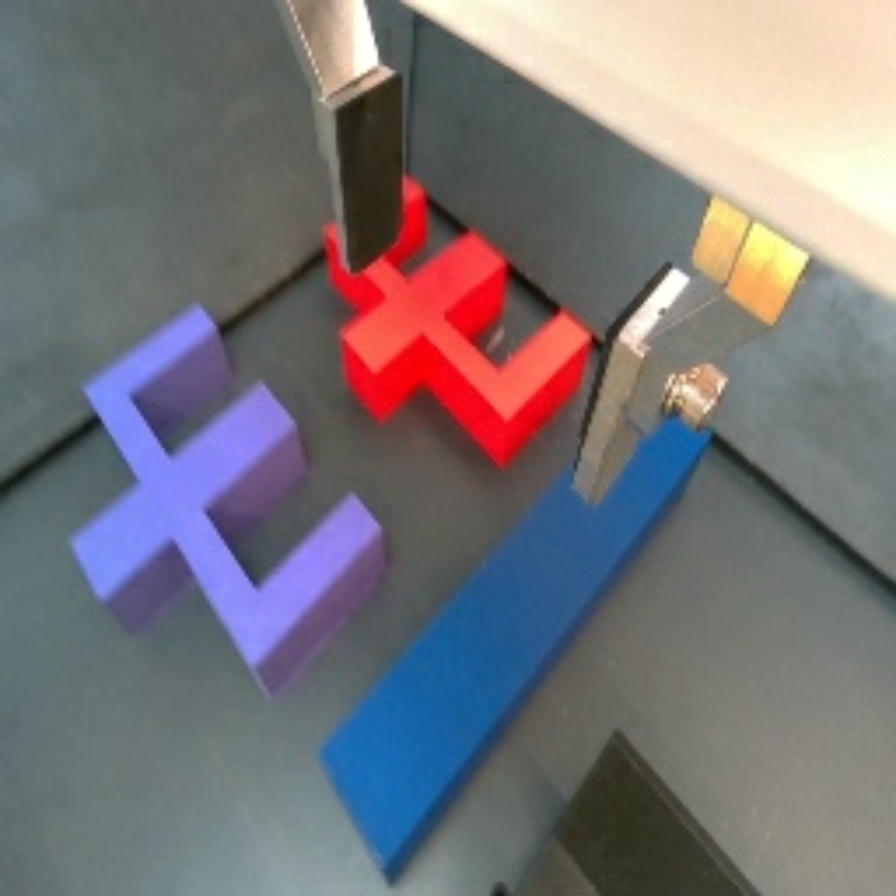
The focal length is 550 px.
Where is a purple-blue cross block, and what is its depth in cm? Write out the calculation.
Pixel: (176, 526)
Edges: (92, 381), (314, 652)
Apparent size = √((314 - 92)² + (652 - 381)²) = 350 px
True size ≈ 15.8 cm
Depth = focal length · true size / apparent size = 550 · 15.8 / 350 = 24.8 cm
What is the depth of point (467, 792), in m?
0.219
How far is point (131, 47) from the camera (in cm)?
30.0
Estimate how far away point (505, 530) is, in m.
0.274
